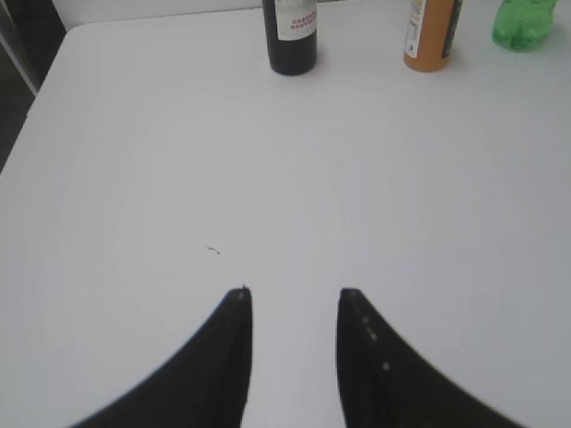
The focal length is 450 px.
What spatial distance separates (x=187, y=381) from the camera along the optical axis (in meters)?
0.076

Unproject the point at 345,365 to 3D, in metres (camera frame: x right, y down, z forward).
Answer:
(0.014, 0.035, 0.105)

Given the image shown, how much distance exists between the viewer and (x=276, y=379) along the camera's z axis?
30.5 centimetres

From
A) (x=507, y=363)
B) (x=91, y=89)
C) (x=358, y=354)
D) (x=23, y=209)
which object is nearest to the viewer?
(x=358, y=354)

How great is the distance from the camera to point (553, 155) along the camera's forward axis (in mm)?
423

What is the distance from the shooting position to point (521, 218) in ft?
1.245

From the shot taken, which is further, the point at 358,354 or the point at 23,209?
the point at 23,209

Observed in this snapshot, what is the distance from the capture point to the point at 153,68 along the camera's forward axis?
1.731 feet

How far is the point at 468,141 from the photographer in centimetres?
43.8

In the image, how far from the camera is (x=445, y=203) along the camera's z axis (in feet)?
1.285

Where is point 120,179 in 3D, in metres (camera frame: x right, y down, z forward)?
(-0.154, -0.033, 0.422)

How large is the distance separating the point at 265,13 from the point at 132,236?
27.0 centimetres

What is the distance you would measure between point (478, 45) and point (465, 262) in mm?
313

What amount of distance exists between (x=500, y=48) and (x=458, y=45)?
48 millimetres

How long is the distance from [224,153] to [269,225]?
0.100 m

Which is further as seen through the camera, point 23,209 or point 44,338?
point 23,209

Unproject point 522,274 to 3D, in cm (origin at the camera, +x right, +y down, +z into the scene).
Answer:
(18.0, 4.6, 34.7)

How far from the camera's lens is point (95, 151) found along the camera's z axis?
44.5 cm

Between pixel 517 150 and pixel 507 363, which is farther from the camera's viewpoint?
pixel 517 150

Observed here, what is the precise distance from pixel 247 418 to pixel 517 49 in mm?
489

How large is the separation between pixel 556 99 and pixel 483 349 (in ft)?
0.990

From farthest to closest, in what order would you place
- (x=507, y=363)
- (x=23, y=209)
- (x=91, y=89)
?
(x=91, y=89) > (x=23, y=209) > (x=507, y=363)

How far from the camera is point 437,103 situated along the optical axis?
1.556ft
